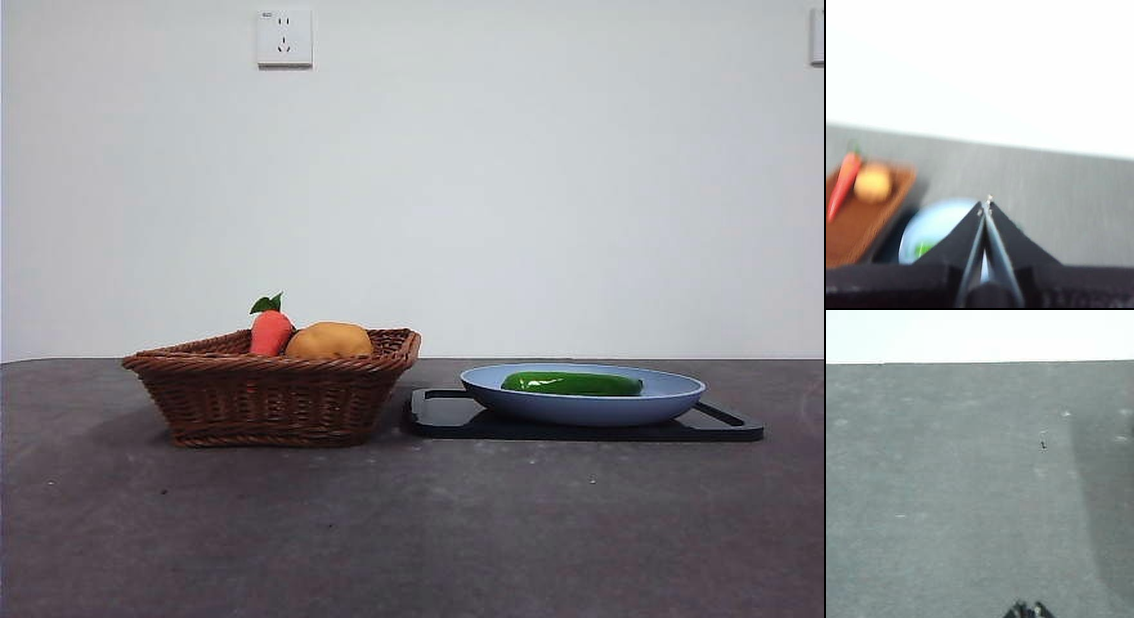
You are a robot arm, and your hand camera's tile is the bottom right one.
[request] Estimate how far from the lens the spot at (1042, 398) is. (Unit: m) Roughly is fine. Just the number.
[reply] 0.61
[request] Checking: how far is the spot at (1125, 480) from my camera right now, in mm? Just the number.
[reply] 430
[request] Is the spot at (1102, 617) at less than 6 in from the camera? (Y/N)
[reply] N
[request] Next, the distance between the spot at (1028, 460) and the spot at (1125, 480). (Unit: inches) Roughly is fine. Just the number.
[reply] 3
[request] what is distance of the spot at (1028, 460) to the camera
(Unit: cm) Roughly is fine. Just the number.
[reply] 47
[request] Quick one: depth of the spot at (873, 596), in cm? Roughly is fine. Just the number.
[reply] 32
